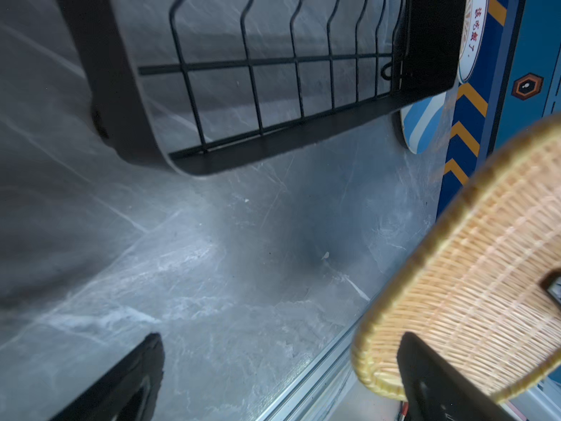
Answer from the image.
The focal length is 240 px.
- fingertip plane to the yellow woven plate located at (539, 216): 57 mm.
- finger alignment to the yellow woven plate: 147 mm right, 24 mm up.
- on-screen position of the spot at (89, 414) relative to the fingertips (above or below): Below.
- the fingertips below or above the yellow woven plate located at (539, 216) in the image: Below.
